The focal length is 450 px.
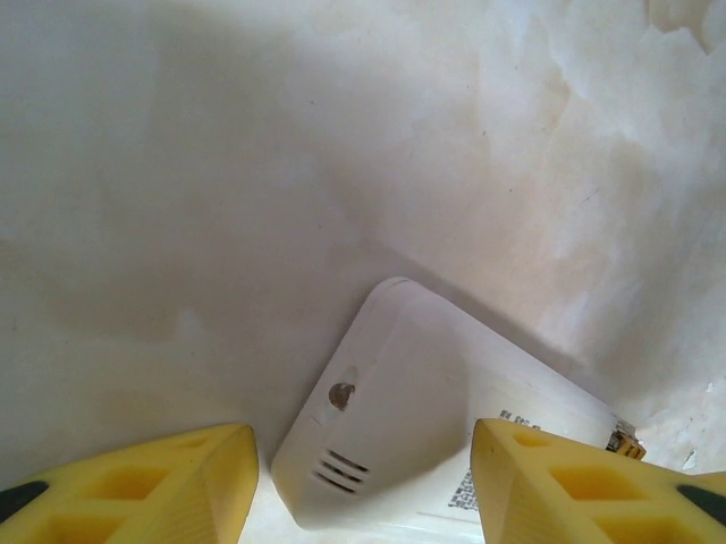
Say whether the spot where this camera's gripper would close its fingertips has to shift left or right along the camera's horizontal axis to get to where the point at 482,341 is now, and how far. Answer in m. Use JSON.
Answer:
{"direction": "right", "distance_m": 0.027}

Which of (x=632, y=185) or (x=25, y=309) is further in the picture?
(x=632, y=185)

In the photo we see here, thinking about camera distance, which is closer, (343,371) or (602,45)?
(343,371)

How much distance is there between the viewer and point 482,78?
0.315ft

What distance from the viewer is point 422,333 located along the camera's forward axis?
3.51 inches

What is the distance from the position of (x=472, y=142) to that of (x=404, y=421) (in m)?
0.06

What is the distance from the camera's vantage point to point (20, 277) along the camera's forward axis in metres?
0.07

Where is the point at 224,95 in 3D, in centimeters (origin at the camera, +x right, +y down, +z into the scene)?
(-2.1, -2.9, 7.2)

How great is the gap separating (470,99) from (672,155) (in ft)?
0.29

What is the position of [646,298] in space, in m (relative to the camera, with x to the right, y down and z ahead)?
(0.103, 0.008, 0.157)

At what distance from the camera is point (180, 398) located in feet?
0.27

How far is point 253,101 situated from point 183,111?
0.01m

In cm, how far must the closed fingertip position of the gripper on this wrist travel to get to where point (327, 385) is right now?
1.3

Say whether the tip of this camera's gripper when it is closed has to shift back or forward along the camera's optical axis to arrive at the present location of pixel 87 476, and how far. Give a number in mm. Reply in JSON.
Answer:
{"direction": "back", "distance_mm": 28}

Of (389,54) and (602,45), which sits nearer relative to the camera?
(389,54)

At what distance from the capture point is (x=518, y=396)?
10.4 centimetres

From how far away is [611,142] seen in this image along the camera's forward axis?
0.12 m

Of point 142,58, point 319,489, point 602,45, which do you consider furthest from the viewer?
point 602,45

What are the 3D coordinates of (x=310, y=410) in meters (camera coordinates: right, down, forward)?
(-0.009, 0.028, 0.092)

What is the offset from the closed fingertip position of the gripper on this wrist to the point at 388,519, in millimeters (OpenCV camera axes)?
(6, 18, 1)

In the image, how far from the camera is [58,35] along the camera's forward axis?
6.0 centimetres

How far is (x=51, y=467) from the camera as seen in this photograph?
0.07 m

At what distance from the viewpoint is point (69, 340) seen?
7.0cm

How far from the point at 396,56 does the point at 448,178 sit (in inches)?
1.10

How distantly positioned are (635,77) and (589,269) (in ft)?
0.18

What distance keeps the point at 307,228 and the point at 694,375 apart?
0.20 metres

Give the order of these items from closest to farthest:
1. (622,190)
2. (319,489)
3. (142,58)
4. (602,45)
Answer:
(142,58) → (319,489) → (602,45) → (622,190)
